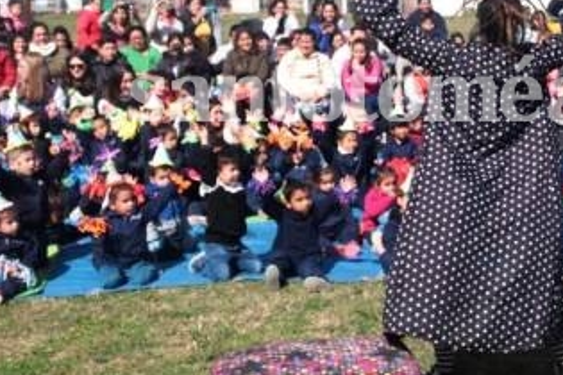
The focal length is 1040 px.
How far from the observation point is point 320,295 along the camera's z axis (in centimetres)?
654

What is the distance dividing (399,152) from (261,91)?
1882mm

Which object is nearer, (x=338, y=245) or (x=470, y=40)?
(x=470, y=40)

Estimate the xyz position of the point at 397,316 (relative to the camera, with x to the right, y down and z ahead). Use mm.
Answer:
(470, 522, 4245)

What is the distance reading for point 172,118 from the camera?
9.52 m

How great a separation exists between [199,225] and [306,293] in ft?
5.91

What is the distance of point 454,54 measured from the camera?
421cm

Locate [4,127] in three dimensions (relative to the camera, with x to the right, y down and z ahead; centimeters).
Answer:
(-239, -54, 956)

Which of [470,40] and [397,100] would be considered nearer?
[470,40]

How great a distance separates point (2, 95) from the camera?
1018 centimetres

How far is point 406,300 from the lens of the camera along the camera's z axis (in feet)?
13.9

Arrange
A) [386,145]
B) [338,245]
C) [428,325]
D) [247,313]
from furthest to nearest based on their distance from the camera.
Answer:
[386,145] → [338,245] → [247,313] → [428,325]

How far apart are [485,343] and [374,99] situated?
590 cm

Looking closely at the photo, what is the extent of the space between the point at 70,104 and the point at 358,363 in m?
6.21

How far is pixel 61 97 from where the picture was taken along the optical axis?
9.80 meters

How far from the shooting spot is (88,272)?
7.26 meters

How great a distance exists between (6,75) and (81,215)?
3009 millimetres

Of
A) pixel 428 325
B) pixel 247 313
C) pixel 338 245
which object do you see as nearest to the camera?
pixel 428 325

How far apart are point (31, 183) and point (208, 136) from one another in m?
2.00

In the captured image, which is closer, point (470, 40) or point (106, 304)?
point (470, 40)

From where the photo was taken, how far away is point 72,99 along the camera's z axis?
986cm

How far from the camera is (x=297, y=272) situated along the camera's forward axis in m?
6.93

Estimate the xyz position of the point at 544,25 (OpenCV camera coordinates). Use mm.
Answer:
(1112, -684, 4303)
